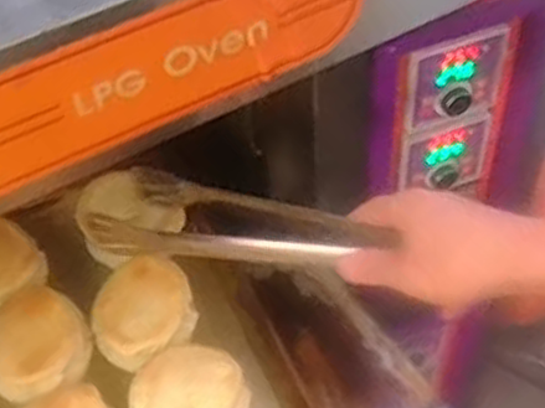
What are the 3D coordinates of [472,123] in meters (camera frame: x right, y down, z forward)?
(0.197, -0.080, 0.860)

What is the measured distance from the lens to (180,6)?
0.552m

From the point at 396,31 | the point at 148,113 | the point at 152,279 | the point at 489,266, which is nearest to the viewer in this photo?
the point at 489,266

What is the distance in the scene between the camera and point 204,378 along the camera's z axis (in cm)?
75.0

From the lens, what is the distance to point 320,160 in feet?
2.726

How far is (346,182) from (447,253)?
29.8cm

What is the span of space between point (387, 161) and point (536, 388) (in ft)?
3.463

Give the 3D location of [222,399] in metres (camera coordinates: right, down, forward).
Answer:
(-0.043, 0.168, 0.738)

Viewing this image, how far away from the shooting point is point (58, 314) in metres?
0.801

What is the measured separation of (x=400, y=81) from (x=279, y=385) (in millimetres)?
294

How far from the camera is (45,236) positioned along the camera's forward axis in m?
0.888

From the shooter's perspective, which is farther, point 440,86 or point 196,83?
point 440,86

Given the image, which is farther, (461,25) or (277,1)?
(461,25)

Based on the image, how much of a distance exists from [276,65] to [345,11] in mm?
65

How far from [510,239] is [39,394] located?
45.6 centimetres

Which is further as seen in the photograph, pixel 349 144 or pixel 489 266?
pixel 349 144

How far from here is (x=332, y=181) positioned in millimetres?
849

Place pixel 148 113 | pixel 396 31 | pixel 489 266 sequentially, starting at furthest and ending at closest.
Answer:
1. pixel 396 31
2. pixel 148 113
3. pixel 489 266

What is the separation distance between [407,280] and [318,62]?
0.628 ft

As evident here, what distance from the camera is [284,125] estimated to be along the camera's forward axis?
34.78 inches

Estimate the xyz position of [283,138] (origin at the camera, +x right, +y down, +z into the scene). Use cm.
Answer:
(1.1, -6.8, 89.5)

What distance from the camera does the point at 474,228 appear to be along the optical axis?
0.549 meters

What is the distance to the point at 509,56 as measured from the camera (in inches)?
32.64
